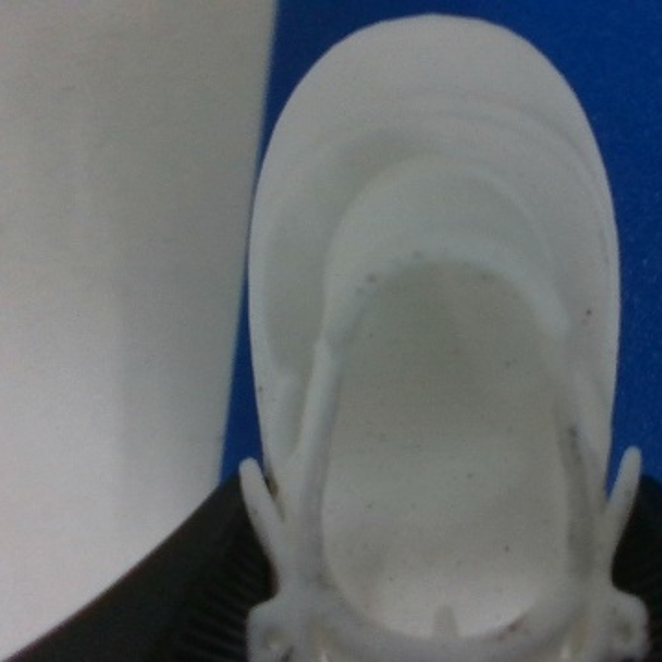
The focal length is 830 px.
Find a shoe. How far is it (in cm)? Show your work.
Position in the image: (434, 273)
Edges: (252, 350), (616, 334)
Span in the image = sqrt((616 - 252)^2 + (350 - 334)^2) = 364 px
Actual span: about 6.1 cm
Distance = focal length * actual span / span in the image = 830 * 6.1 / 364 = 13.9 cm
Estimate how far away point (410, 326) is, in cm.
13.4
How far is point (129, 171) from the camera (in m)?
0.138
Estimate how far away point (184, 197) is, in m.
0.139
